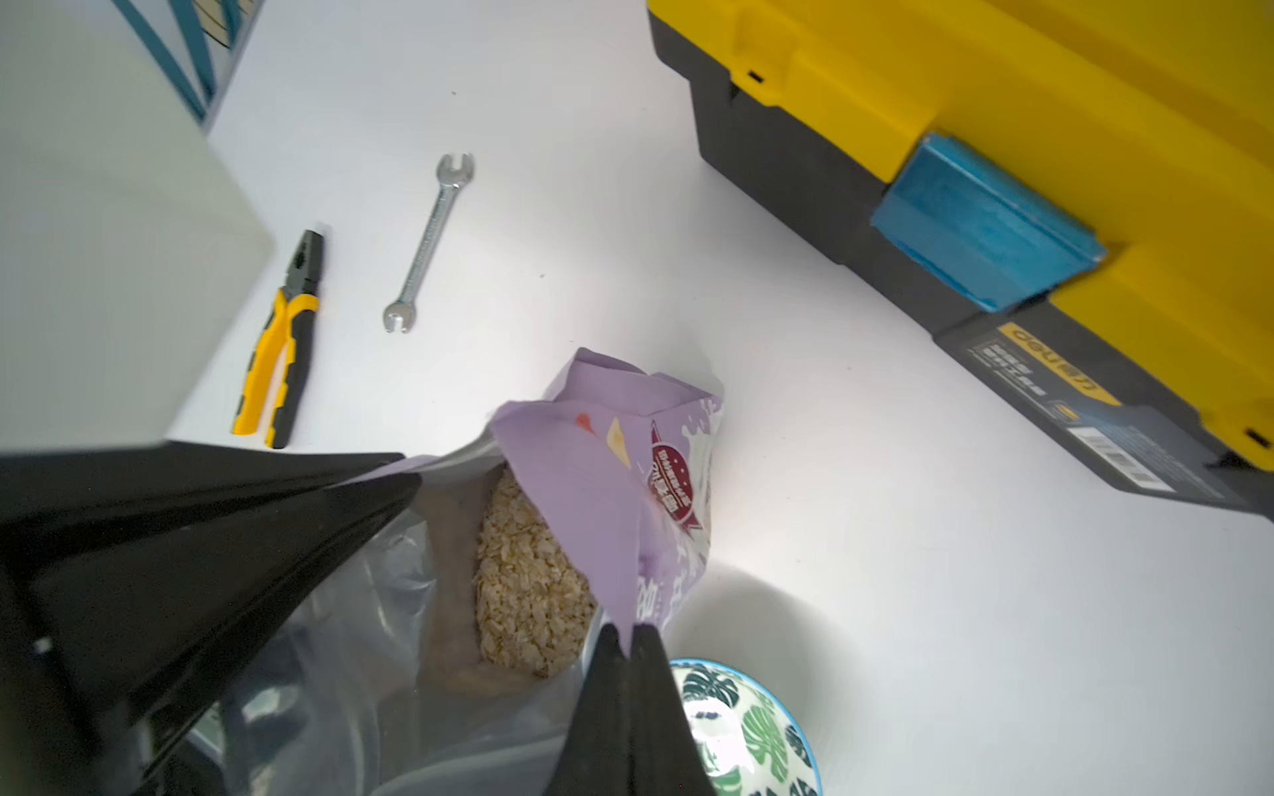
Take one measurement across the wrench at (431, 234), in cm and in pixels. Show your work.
Real size ≈ 13.7 cm
Opposite edges: (396, 330), (456, 167)
Apparent size = √((456 - 396)² + (330 - 167)²) = 174 px
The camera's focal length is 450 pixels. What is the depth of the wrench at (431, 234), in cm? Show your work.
Distance = focal length · real size / apparent size = 450 · 13.7 / 174 = 35.4 cm
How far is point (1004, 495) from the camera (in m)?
0.272
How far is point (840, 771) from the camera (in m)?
0.275
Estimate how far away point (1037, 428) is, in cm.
27.1
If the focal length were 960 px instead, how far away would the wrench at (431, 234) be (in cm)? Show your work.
Distance = focal length · real size / apparent size = 960 · 13.7 / 174 = 75.6 cm
